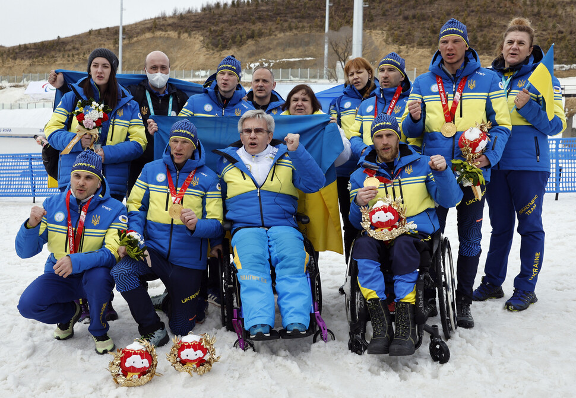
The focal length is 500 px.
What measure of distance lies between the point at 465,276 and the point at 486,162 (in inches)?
35.4

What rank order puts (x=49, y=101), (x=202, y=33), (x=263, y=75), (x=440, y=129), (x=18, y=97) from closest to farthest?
(x=440, y=129) → (x=263, y=75) → (x=49, y=101) → (x=18, y=97) → (x=202, y=33)

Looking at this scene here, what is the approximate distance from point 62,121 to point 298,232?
2240 millimetres

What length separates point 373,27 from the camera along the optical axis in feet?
186

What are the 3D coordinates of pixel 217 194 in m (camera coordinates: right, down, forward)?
(-0.55, -0.04, 3.89)

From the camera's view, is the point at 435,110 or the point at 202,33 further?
the point at 202,33

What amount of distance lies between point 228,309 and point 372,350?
110 cm

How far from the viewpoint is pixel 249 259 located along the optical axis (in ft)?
11.4

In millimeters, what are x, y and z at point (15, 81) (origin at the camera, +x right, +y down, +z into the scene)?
(-28365, -12222, 51906)

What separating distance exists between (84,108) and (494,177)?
3.46 m

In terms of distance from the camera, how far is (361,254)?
333 cm

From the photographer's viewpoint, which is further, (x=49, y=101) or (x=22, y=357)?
(x=49, y=101)

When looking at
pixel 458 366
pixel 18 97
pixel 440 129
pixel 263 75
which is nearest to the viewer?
pixel 458 366

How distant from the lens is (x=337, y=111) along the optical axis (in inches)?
184

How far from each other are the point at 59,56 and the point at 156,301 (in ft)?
227

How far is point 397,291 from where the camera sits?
10.6ft

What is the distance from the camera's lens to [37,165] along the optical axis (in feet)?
38.3

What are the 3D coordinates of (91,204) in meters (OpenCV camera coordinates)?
(-1.41, 0.04, 3.58)

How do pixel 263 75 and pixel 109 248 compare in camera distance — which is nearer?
pixel 109 248

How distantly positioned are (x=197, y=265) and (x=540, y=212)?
111 inches

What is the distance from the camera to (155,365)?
2.97 meters

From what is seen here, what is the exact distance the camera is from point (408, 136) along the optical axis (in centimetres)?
391

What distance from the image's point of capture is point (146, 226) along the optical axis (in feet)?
12.5
